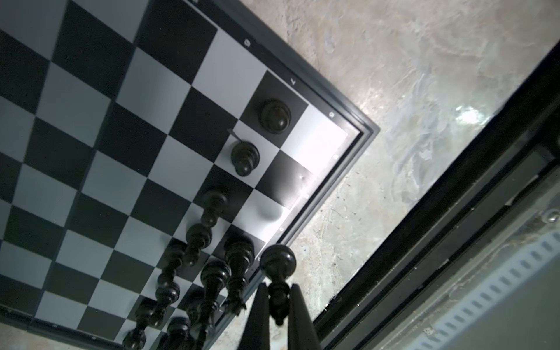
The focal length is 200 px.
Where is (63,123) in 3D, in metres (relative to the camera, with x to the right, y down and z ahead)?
(-0.108, -0.027, 0.100)

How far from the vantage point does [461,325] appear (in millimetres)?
205

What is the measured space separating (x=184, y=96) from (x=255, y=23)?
0.155 ft

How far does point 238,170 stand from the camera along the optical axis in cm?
10.8

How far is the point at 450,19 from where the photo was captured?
115 millimetres

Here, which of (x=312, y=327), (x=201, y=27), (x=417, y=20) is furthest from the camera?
(x=417, y=20)

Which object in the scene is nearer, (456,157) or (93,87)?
(93,87)

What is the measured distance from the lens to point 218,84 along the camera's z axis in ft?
0.33

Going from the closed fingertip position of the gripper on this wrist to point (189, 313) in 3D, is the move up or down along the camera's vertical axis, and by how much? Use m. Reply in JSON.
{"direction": "down", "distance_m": 0.038}

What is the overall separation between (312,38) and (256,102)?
0.165ft

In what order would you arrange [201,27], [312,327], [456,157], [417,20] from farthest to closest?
[456,157] > [417,20] > [201,27] > [312,327]

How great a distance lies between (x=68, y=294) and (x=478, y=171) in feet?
1.02

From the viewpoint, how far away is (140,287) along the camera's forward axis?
0.455ft

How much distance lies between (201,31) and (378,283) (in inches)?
8.70

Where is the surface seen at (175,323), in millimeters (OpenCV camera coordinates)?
(-76, 101, 148)

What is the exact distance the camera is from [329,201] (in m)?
0.15

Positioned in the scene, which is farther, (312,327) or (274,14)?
(274,14)

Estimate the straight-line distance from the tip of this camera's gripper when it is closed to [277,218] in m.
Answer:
0.04

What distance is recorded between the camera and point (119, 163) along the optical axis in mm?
108

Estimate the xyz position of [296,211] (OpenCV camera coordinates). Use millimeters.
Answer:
(13, 20, 128)

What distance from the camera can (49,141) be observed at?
0.10m

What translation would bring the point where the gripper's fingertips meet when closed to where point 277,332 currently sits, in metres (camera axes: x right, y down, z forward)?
(0.003, 0.092, 0.103)

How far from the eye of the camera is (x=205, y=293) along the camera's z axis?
121 mm

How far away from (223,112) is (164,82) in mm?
30

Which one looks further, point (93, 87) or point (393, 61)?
point (393, 61)

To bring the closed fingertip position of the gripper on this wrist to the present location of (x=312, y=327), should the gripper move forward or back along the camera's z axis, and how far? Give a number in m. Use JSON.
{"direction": "back", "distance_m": 0.027}

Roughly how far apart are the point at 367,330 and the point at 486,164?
0.18 meters
